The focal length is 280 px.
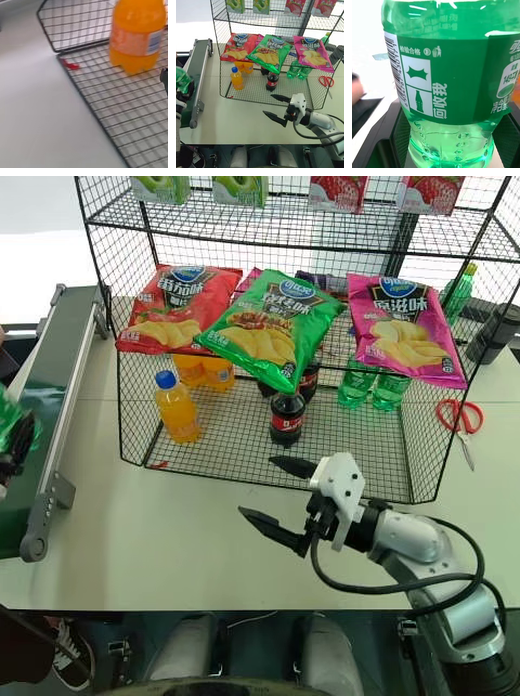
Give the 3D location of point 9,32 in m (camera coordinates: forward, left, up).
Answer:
(0.436, 0.118, 0.082)

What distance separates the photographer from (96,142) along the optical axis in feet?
0.956

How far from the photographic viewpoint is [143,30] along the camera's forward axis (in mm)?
320

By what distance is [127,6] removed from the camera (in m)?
0.313

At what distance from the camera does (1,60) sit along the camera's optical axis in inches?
15.08

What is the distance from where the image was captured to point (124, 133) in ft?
0.986

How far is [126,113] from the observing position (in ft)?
1.052

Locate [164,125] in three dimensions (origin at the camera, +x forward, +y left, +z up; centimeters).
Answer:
(31.0, -8.2, -4.2)

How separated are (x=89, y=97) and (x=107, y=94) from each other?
0.021m

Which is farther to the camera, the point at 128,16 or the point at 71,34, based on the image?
the point at 71,34

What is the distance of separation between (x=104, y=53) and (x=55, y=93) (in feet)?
0.338

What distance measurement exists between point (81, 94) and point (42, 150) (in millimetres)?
86

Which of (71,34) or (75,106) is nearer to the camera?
(75,106)

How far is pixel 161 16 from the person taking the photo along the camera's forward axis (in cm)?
31.8

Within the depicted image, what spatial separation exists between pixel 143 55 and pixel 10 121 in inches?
6.71

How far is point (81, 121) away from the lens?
31.1 cm

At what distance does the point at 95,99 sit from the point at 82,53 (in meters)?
0.092

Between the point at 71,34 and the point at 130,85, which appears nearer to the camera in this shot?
the point at 130,85

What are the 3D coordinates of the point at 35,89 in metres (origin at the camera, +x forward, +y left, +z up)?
(0.343, 0.060, -0.006)

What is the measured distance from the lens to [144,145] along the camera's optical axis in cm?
29.1

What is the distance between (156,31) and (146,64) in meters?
0.047
